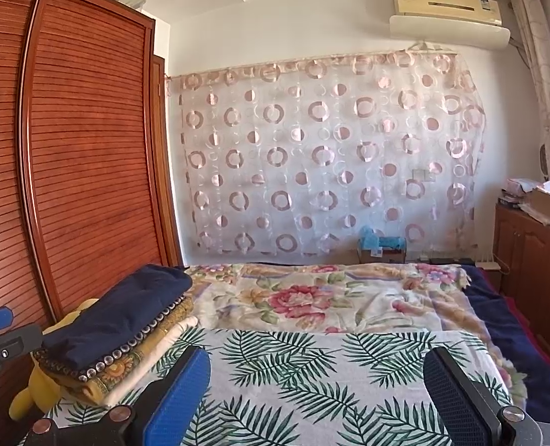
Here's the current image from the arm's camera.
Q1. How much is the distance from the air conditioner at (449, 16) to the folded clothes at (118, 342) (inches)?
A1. 89.1 in

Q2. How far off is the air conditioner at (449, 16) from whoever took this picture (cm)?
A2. 144.5 cm

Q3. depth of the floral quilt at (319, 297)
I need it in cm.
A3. 119.4 cm

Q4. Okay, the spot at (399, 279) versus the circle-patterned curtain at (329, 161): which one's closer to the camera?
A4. the spot at (399, 279)

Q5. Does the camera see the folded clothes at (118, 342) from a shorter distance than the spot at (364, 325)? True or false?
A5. true

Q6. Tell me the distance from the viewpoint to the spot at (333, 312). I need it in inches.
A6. 41.7 in

